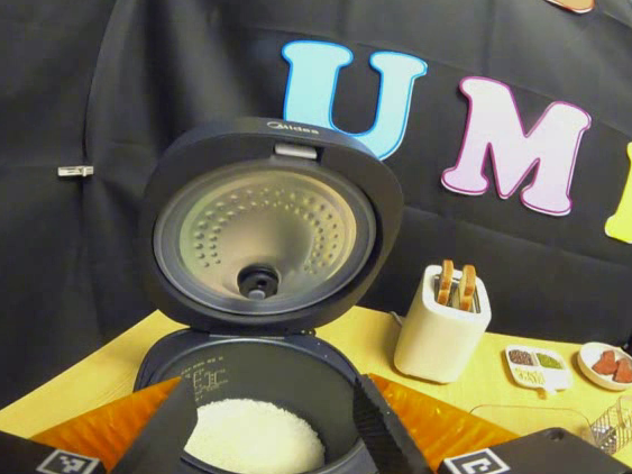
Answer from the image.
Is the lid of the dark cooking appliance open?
Yes, it's open.
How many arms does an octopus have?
Eight arms
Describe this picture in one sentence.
A gripper reaches toward an open rice cooker with white rice in it, on a pale wooden table with a white toaster and small dishes, in front of a black cloth with colourful letters.
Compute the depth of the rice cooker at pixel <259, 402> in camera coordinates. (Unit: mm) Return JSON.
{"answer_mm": 405}
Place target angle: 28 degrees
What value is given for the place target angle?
28 degrees
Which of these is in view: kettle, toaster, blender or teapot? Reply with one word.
Toaster
